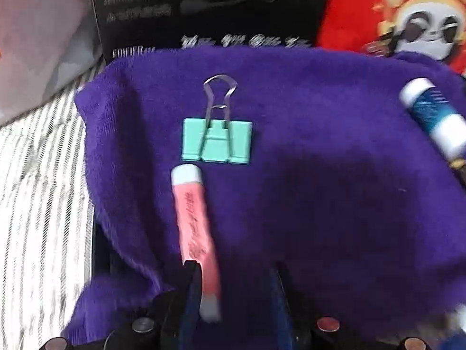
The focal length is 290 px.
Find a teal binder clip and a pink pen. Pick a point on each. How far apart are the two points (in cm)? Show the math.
Teal binder clip: pixel (206, 138), depth ~ 18.0 cm
Pink pen: pixel (196, 241), depth ~ 14.7 cm
Difference across the image ~ 5.9 cm
Depth difference = 18.0 - 14.7 = 3.3 cm
Distance = sqrt(difference across the image**2 + depth difference**2) = sqrt(5.9**2 + 3.3**2) = 6.8 cm
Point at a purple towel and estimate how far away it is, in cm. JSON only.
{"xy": [346, 192], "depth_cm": 18.4}
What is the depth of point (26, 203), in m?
0.167
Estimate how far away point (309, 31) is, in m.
0.244
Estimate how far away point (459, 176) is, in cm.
19.9
